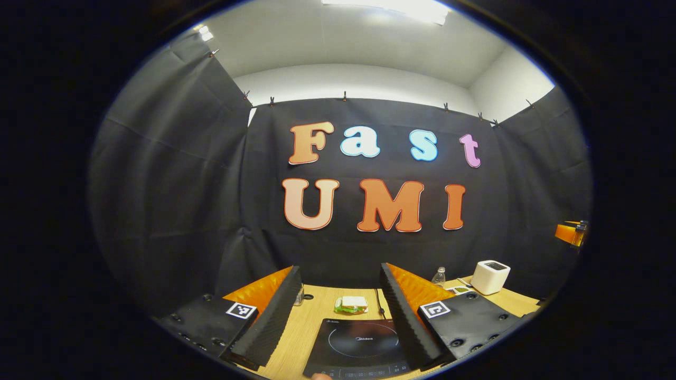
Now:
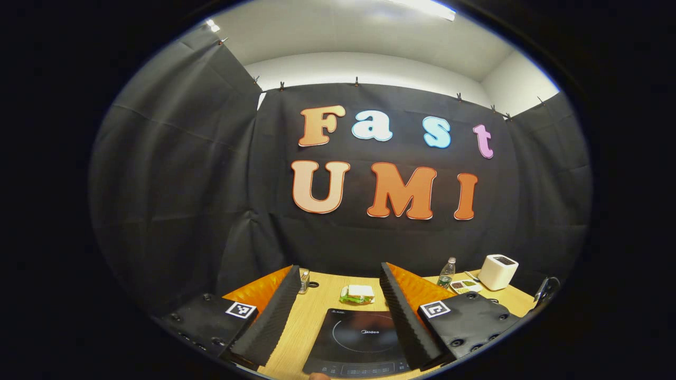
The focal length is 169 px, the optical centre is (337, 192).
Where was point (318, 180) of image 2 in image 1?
[309, 198]
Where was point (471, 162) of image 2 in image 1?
[459, 173]
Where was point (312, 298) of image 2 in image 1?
[307, 309]
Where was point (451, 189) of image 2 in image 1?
[439, 200]
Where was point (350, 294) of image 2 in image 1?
[344, 304]
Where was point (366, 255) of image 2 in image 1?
[358, 268]
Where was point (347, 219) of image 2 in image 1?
[338, 235]
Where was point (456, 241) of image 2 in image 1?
[445, 251]
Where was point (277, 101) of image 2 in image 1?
[267, 117]
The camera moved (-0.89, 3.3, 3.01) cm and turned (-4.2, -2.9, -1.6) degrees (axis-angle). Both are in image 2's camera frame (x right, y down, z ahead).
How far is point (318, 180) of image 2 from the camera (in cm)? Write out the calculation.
Same point in image 1: (309, 198)
Lens distortion: small
Without the rotation = (309, 198) rotated by (4.2, 2.9, 1.6) degrees = (318, 185)
Parallax in y = 185 - 180 = 5 px, too small to triangulate
Depth by eye ≈ 92.1 cm
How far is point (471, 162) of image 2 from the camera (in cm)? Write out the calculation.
Same point in image 1: (459, 173)
Lens distortion: too large to triangulate
Depth by eye ≈ 79.7 cm
